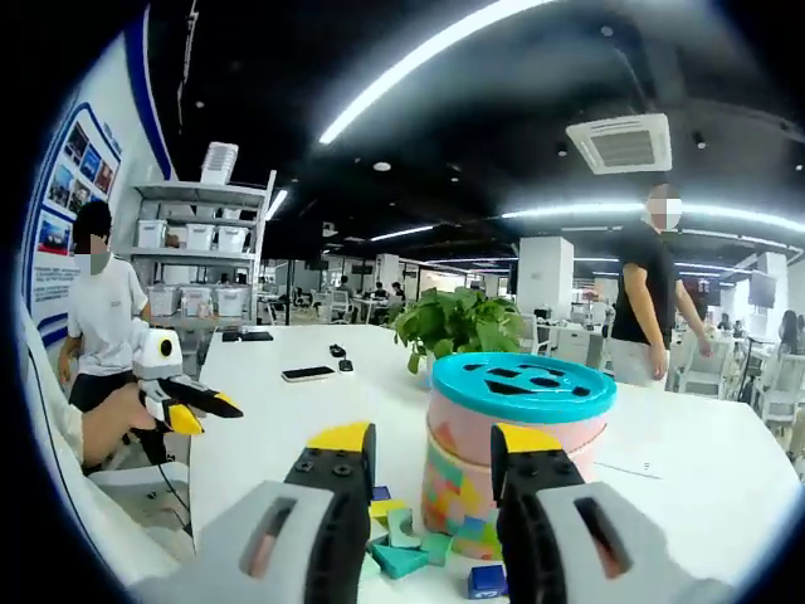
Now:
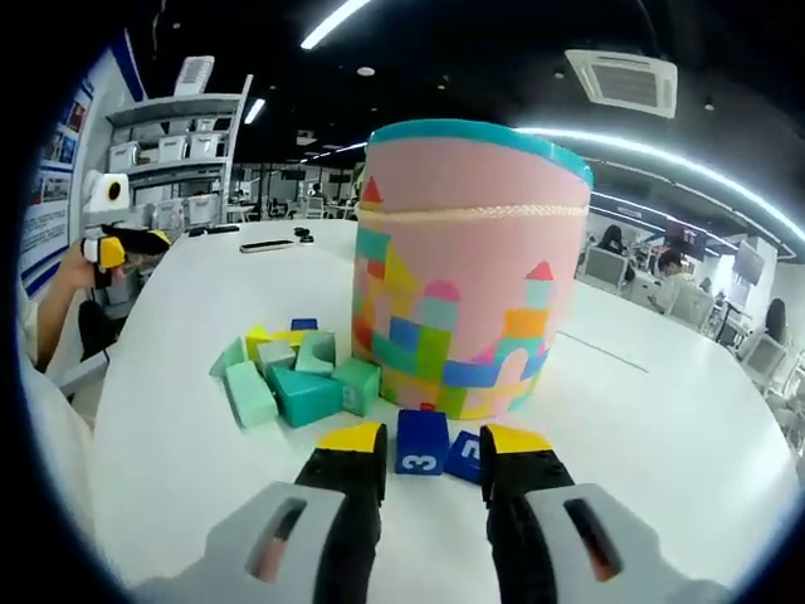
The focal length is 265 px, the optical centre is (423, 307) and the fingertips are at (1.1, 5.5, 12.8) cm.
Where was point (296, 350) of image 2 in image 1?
[385, 525]
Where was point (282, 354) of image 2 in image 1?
[378, 532]
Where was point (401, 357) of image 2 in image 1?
[469, 531]
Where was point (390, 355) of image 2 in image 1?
[460, 529]
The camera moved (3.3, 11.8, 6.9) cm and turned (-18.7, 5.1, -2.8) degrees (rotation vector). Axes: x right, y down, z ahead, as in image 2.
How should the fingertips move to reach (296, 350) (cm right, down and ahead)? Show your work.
Match in image 1: (385, 525)
Lens distortion: large, but it has little effect on this depth
Corrected for the turn = (385, 525) rotated by (18.7, -5.1, 2.8) degrees = (362, 407)
Shift in x = 362 - 296 = 66 px
Pixels from centre = 362 - 423 = -61 px
Depth = (focal length * move right - pixels from centre * move ahead) / shift = (265 * 3.3 - (-61) * 6.9) / 66 = (874.5 - (-420.9)) / 66 = 1295.4 / 66 = 19.6 cm
Right of the camera: about -10.3 cm
Down from the camera: about 3.6 cm
Offset = (right, down, depth) - fingertips = (-10.3, 3.6, 19.6) - (1.1, 5.5, 12.8) = (-11.4, -1.9, 6.8) cm
Between the fingers? no
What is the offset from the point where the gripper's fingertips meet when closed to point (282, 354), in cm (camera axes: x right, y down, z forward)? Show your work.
Match in image 1: (378, 532)
Lens distortion: large, but it has little effect on this depth
Corrected for the turn = (378, 532) rotated by (18.7, -5.1, 2.8) degrees = (356, 412)
Shift in x = 356 - 282 = 74 px
Pixels from centre = 356 - 423 = -67 px
Depth = (focal length * move right - pixels from centre * move ahead) / shift = (265 * 3.3 - (-67) * 6.9) / 74 = (874.5 - (-462.3)) / 74 = 1336.8 / 74 = 18.1 cm
Right of the camera: about -10.9 cm
Down from the camera: about 3.6 cm
Offset = (right, down, depth) - fingertips = (-10.9, 3.6, 18.1) - (1.1, 5.5, 12.8) = (-12.0, -1.9, 5.3) cm
Between the fingers? no
